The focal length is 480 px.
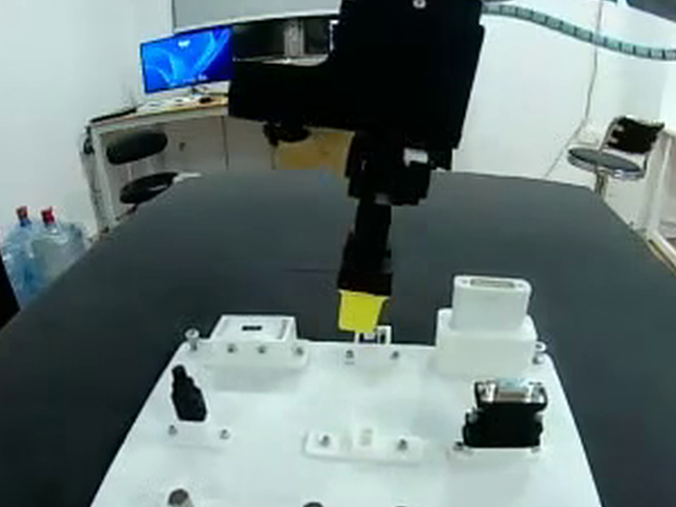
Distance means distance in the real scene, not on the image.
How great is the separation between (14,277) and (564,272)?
2.026 meters

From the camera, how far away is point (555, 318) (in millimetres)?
343

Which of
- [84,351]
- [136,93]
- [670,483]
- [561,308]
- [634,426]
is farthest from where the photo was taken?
[136,93]

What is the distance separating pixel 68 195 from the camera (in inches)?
93.56

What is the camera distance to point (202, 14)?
298.6 cm

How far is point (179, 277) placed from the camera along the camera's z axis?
1.442 ft

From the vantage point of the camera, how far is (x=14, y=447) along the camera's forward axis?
23.8cm

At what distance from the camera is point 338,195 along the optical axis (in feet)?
2.137

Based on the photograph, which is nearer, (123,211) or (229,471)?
(229,471)

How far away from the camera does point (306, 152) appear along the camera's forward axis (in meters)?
1.707

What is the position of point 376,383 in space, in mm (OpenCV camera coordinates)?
(23, 76, 273)

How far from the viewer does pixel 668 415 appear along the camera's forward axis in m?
0.236

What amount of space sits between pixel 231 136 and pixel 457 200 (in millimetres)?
2614

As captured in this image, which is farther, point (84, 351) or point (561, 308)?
point (561, 308)

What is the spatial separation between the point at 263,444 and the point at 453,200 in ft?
1.556

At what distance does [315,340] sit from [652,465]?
0.762 ft

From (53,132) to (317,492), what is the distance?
264.0 cm

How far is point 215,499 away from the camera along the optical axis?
198 millimetres

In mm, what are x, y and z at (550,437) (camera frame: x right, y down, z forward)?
(115, 95, 224)

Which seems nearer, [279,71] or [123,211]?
[279,71]

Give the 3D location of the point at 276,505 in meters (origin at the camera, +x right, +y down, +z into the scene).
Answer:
(-0.030, 0.112, 0.193)

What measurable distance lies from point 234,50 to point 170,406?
3.054 meters

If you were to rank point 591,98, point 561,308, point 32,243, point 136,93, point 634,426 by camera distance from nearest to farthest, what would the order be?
1. point 634,426
2. point 561,308
3. point 32,243
4. point 591,98
5. point 136,93
